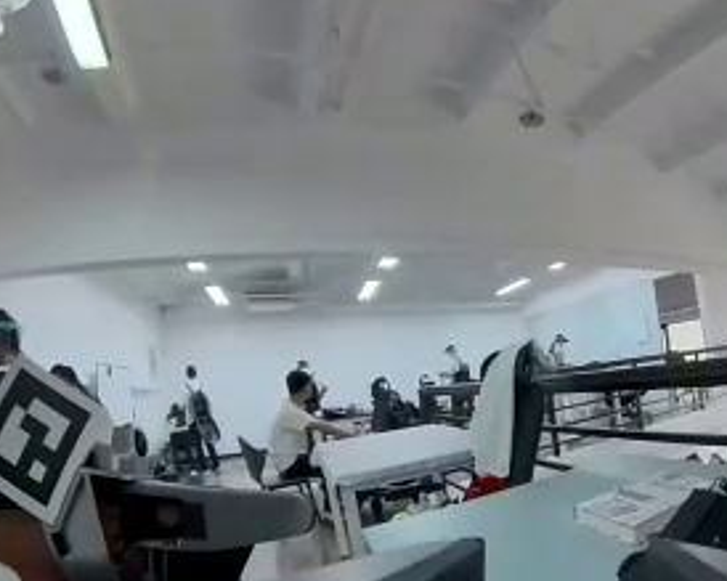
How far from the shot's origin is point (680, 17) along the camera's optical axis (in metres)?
2.351

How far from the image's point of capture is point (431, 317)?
613.4 cm

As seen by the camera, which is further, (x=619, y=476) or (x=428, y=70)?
(x=428, y=70)

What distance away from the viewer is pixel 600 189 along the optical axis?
13.125 ft

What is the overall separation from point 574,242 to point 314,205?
257.9 centimetres

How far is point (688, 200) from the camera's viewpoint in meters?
4.105

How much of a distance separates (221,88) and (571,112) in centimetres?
336.1

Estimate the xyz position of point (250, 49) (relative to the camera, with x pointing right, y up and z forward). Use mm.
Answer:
(-962, 1785, 3108)

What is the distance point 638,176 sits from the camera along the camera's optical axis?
4.075m

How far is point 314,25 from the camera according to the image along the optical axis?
108.49 inches

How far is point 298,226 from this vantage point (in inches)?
140.40

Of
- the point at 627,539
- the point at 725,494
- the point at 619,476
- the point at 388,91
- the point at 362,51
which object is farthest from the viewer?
the point at 388,91

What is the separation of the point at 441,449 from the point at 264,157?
2909mm

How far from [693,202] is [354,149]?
171.16 inches

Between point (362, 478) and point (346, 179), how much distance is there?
2.734 meters

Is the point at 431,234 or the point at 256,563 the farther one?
the point at 431,234

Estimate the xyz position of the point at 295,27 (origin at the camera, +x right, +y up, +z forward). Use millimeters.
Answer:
(-613, 1856, 2905)

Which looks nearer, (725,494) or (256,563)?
(725,494)

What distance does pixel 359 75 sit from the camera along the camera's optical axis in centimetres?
342.2

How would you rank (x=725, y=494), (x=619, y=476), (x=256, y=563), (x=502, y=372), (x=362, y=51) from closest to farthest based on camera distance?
(x=725, y=494), (x=619, y=476), (x=502, y=372), (x=256, y=563), (x=362, y=51)

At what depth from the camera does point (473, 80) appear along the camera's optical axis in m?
3.390

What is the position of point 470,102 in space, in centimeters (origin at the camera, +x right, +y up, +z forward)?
(87.2, 178.1, 360.5)

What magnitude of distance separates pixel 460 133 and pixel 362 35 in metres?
1.478
